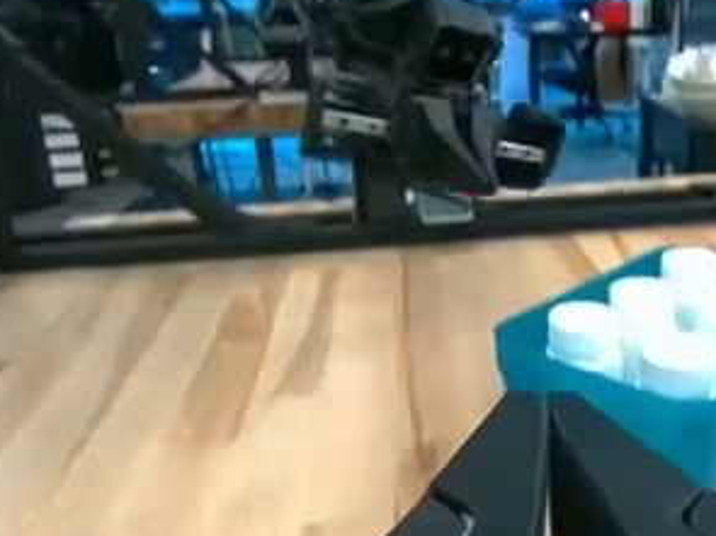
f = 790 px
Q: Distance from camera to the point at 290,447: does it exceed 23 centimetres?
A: Yes
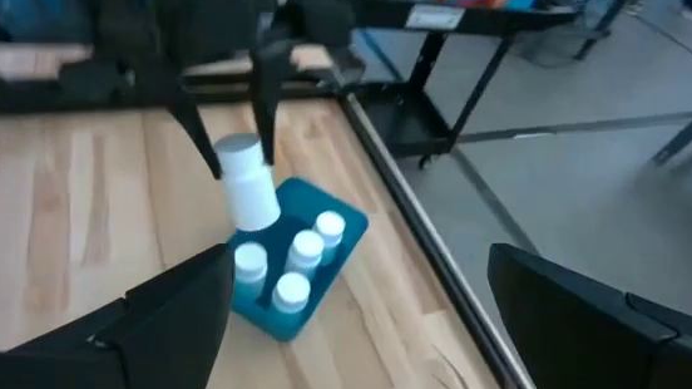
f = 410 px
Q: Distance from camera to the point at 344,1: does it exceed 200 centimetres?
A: No
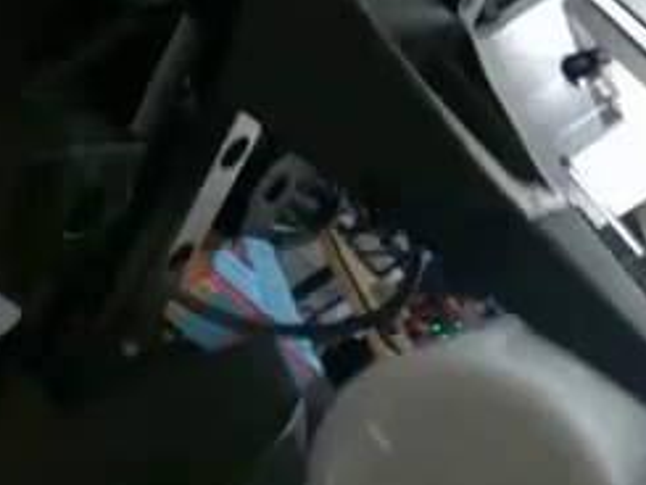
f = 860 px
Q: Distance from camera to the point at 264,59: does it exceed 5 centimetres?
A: Yes
